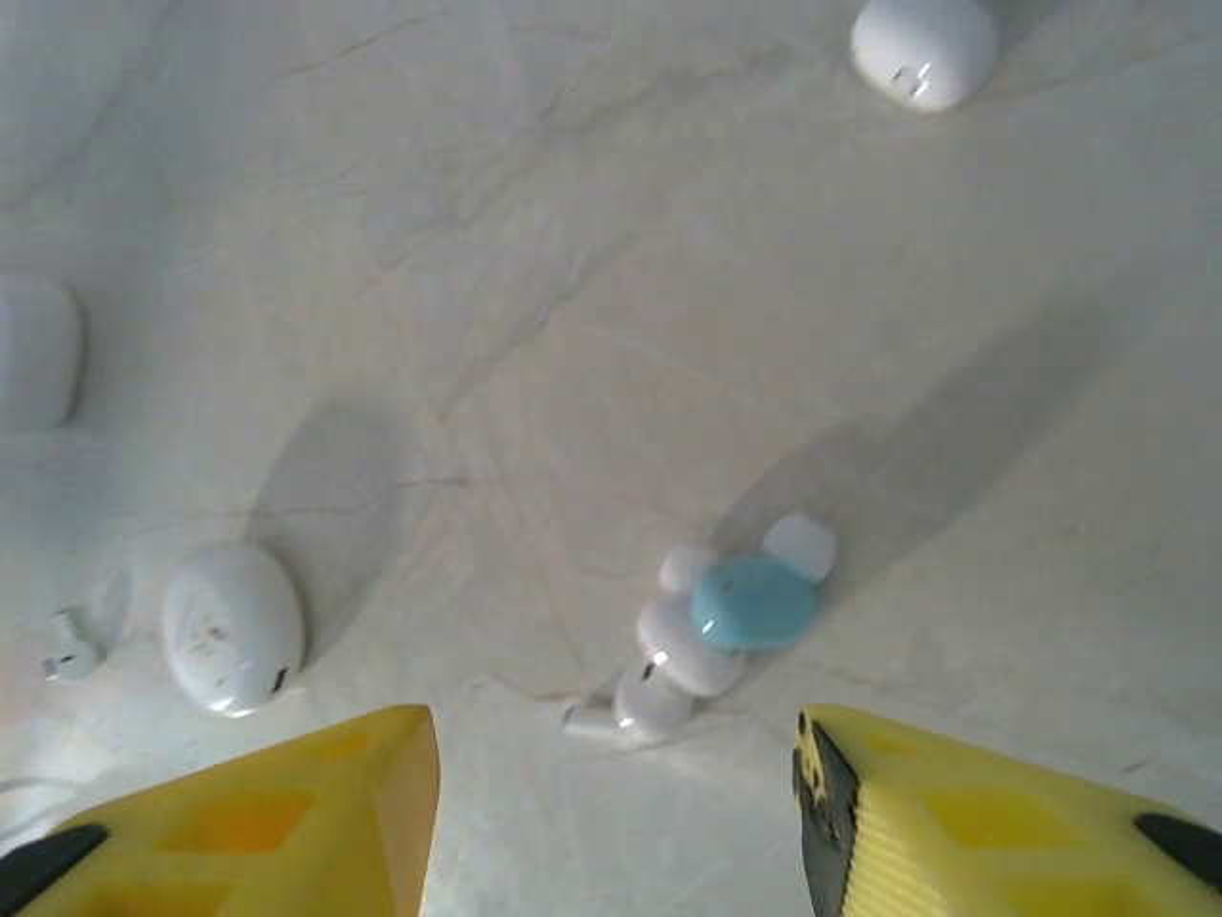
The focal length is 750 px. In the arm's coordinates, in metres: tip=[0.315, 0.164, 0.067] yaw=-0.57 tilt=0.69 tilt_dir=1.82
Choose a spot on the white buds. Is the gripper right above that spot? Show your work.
White buds: pixel (678, 648)
Going straight down, the gripper lands at: (744, 658)
Gap right in the picture ≈ -0.012 m
Gap up in the picture ≈ 0.000 m
Picture right, in the arm's axes = (cos(yaw), sin(yaw)) = (cos(-0.57), sin(-0.57)) = (0.842, -0.540)
Picture up, in the arm's axes = (-sin(yaw), cos(yaw)) = (0.540, 0.842)
Move = gap right · picture right + gap up · picture up = -0.012 · (0.842, -0.540) + 0.000 · (0.540, 0.842) = (-0.010, 0.006) m
New position = tip + move = (0.315, 0.164) + (-0.010, 0.006) = (0.305, 0.170) m
Length of the move = √((-0.010)² + 0.006²) = 0.012 m
Lined up (within 0.02 m)? 0.012 < 0.02, so yes
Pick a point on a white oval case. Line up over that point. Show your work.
White oval case: pixel (233, 627)
Going straight down, the gripper lands at: (744, 658)
Gap right in the picture ≈ -0.141 m
Gap up in the picture ≈ -0.008 m (as if seen from straight overhead; perspective puts the point's pixel above the landing spot)
Picture right, in the arm's axes = (cos(yaw), sin(yaw)) = (cos(-0.57), sin(-0.57)) = (0.842, -0.540)
Picture up, in the arm's axes = (-sin(yaw), cos(yaw)) = (0.540, 0.842)
Move = gap right · picture right + gap up · picture up = -0.141 · (0.842, -0.540) + (-0.008) · (0.540, 0.842) = (-0.123, 0.069) m
New position = tip + move = (0.315, 0.164) + (-0.123, 0.069) = (0.192, 0.233) m
Length of the move = √((-0.123)² + 0.069²) = 0.141 m
Lined up before the move (within 0.02 m)? 0.141 ≥ 0.02, so no
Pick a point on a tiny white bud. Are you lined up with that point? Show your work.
Tiny white bud: pixel (71, 660)
Going straight down, the gripper lands at: (744, 658)
Gap right in the picture ≈ -0.273 m
Gap up in the picture ≈ -0.039 m
Picture right, in the arm's axes = (cos(yaw), sin(yaw)) = (cos(-0.57), sin(-0.57)) = (0.842, -0.540)
Picture up, in the arm's axes = (-sin(yaw), cos(yaw)) = (0.540, 0.842)
Move = gap right · picture right + gap up · picture up = -0.273 · (0.842, -0.540) + (-0.039) · (0.540, 0.842) = (-0.251, 0.115) m
New position = tip + move = (0.315, 0.164) + (-0.251, 0.115) = (0.064, 0.279) m
Length of the move = √((-0.251)² + 0.115²) = 0.276 m
Lined up (within 0.02 m)? 0.276 ≥ 0.02, so no
